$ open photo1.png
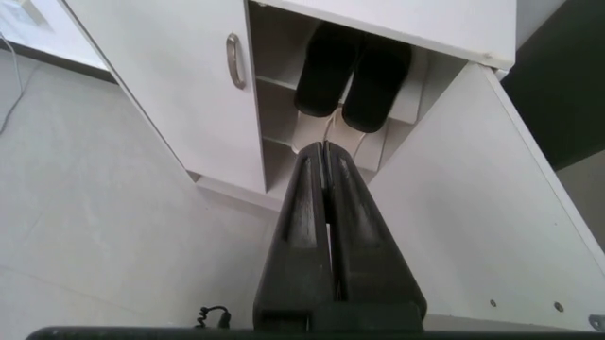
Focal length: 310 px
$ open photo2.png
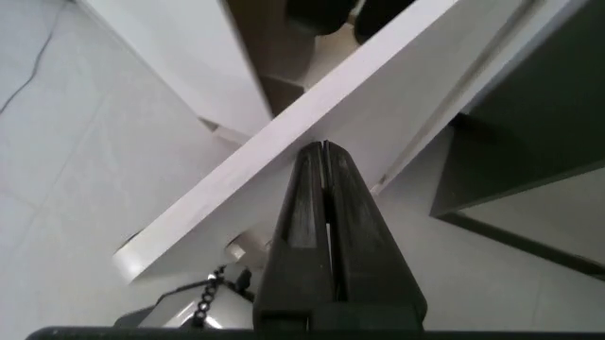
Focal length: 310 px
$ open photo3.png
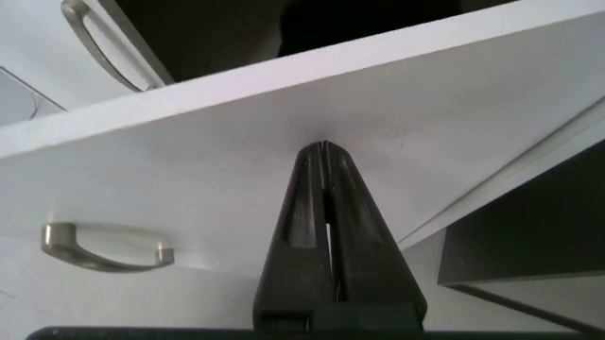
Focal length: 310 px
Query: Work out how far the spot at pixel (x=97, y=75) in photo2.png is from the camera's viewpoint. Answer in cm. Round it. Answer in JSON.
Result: {"value_cm": 120}
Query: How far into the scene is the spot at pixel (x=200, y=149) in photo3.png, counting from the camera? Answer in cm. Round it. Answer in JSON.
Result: {"value_cm": 14}
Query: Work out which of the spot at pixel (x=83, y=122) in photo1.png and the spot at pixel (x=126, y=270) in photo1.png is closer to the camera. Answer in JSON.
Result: {"value": "spot at pixel (x=126, y=270) in photo1.png"}
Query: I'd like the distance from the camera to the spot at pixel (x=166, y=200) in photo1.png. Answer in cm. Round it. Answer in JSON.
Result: {"value_cm": 115}
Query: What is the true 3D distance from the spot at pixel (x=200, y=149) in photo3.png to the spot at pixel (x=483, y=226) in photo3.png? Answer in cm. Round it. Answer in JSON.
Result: {"value_cm": 66}
